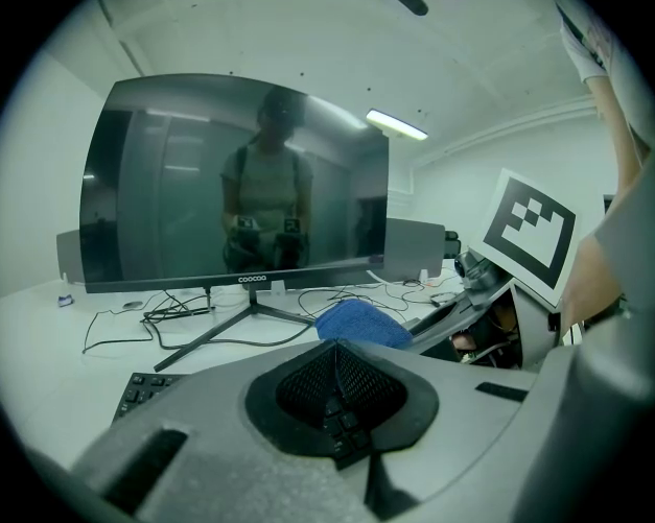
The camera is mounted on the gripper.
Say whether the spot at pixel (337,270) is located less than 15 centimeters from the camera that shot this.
Nope
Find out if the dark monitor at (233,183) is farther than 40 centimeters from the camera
Nope
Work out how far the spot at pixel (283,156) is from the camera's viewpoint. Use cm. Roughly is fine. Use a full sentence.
The spot at pixel (283,156) appears at a camera distance of 23 centimeters.
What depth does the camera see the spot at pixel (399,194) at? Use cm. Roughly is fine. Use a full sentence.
In this image, the depth of the spot at pixel (399,194) is roughly 332 centimeters.
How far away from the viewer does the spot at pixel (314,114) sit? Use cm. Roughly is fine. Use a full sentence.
The spot at pixel (314,114) lies at roughly 23 centimeters from the camera.
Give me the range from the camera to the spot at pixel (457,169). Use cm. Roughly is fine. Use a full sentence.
The depth of the spot at pixel (457,169) is 223 centimeters.
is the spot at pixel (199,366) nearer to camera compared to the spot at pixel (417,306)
Yep
